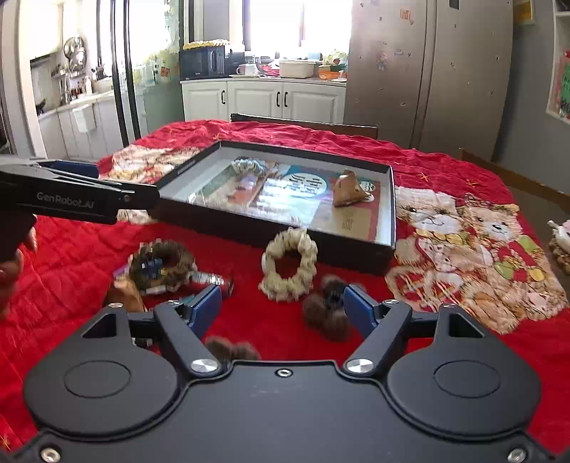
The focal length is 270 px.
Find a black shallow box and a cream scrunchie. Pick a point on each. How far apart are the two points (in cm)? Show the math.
Black shallow box: pixel (202, 180), depth ~ 42.3 cm
Cream scrunchie: pixel (278, 288), depth ~ 24.4 cm
Difference across the image ~ 18.5 cm
Depth difference = 42.3 - 24.4 = 17.9 cm
Distance = sqrt(difference across the image**2 + depth difference**2) = sqrt(18.5**2 + 17.9**2) = 25.7 cm
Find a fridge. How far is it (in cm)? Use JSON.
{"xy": [430, 64], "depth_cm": 102.5}
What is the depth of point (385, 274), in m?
0.270
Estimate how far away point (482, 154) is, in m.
1.152
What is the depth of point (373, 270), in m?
0.265
